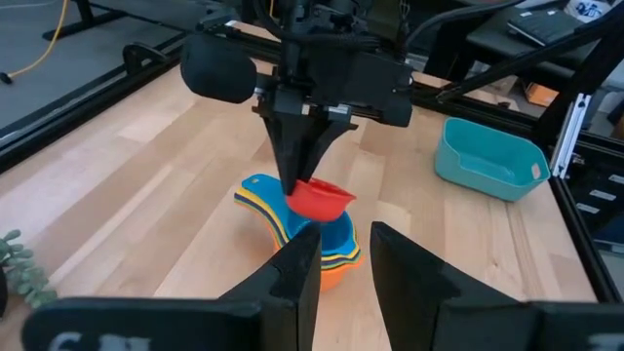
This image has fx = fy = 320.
[request] How far does the arm still need to advance before the fingertips are even with the red cup?
[reply] 150 millimetres.
[request] Determine whether the gripper is lined up with the red cup to a tolerance of 28 millimetres. Yes or no?
[reply] No.
